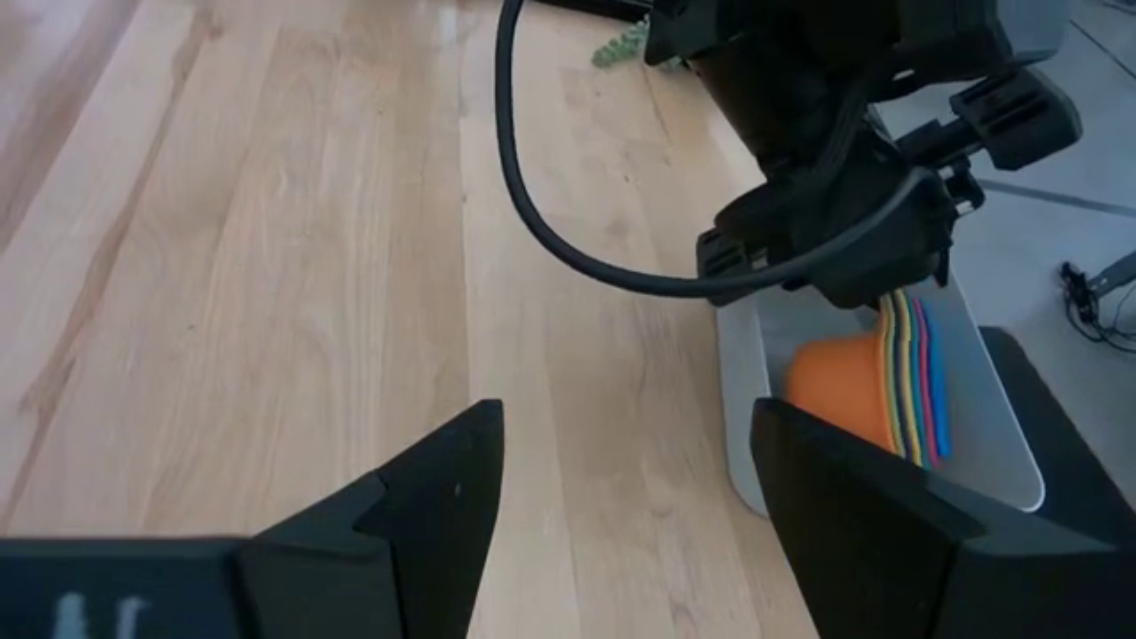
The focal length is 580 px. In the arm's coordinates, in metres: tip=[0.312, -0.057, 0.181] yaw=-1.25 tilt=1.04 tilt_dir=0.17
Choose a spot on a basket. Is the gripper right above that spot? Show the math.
Basket: pixel (994, 442)
Spot straight below the gripper: (483, 619)
Gap right in the picture ≈ 0.264 m
Gap up in the picture ≈ 0.089 m
Picture right, in the arm's axes = (cos(yaw), sin(yaw)) = (cos(-1.25), sin(-1.25)) = (0.315, -0.949)
Picture up, in the arm's axes = (-sin(yaw), cos(yaw)) = (0.949, 0.315)
Move = gap right · picture right + gap up · picture up = 0.264 · (0.315, -0.949) + 0.089 · (0.949, 0.315) = (0.168, -0.223) m
Goal = tip + move = (0.312, -0.057) + (0.168, -0.223) = (0.480, -0.280) m
Length of the move = √(0.168² + (-0.223)²) = 0.279 m
Lined up (within 0.02 m)? 0.279 ≥ 0.02, so no
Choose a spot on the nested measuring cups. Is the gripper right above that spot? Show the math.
Nested measuring cups: pixel (890, 394)
Spot straight below the gripper: (483, 619)
Gap right in the picture ≈ 0.199 m
Gap up in the picture ≈ 0.107 m
Picture right, in the arm's axes = (cos(yaw), sin(yaw)) = (cos(-1.25), sin(-1.25)) = (0.315, -0.949)
Picture up, in the arm's axes = (-sin(yaw), cos(yaw)) = (0.949, 0.315)
Move = gap right · picture right + gap up · picture up = 0.199 · (0.315, -0.949) + 0.107 · (0.949, 0.315) = (0.164, -0.155) m
Goal = tip + move = (0.312, -0.057) + (0.164, -0.155) = (0.476, -0.212) m
Length of the move = √(0.164² + (-0.155)²) = 0.226 m
Lined up (within 0.02 m)? 0.226 ≥ 0.02, so no
